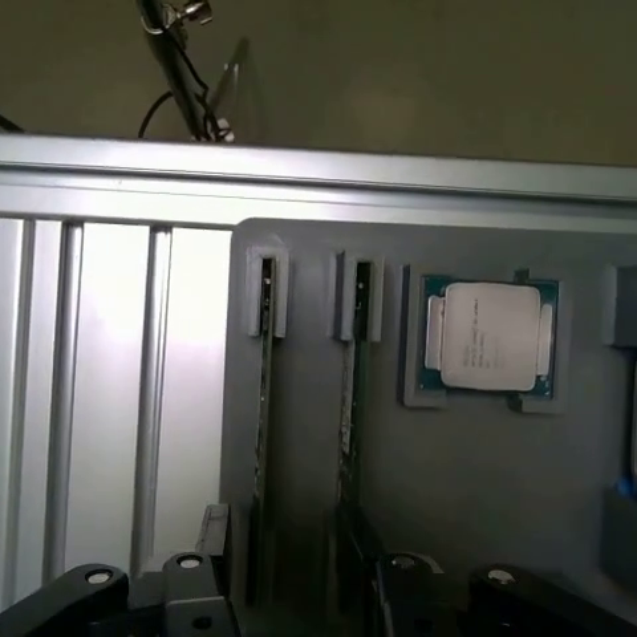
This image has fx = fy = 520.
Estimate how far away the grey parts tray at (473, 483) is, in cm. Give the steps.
Physical span ~ 16.9 cm
Edges: (225, 415), (628, 433)
Span in pixels = sqrt((628 - 225)**2 + (433 - 415)**2) = 403 px
Distance = focal length * physical span / span in pixels = 520 * 16.9 / 403 = 21.8 cm
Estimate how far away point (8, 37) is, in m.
1.096
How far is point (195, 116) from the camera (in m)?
0.594
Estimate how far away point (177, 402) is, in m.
0.230
